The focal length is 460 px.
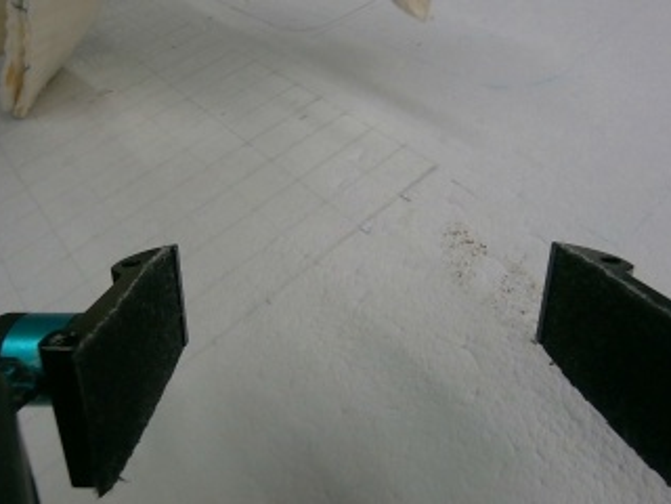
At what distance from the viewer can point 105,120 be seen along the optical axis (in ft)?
0.810

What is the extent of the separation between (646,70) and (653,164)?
0.071 m

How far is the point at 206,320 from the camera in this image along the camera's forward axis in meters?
0.163

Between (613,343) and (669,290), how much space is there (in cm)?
10.7

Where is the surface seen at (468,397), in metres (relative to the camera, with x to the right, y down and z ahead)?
(0.040, 0.044, 0.139)

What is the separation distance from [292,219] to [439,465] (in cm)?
10.6

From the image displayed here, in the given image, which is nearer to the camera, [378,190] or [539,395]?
[539,395]

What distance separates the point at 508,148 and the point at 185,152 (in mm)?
152

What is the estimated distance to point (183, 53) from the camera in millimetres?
284

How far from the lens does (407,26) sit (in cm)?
27.8

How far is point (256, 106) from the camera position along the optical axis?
0.242 metres

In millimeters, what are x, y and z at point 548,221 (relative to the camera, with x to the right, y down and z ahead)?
(81, -12, 178)

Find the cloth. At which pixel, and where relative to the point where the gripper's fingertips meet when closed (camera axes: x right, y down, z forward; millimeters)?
(28, 40), offset (-167, -119, 120)

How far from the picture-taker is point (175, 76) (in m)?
0.268

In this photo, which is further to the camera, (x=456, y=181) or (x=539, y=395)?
(x=456, y=181)

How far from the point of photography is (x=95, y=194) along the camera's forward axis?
0.689ft

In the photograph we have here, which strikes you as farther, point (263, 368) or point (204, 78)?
point (204, 78)

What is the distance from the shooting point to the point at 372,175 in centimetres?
20.2
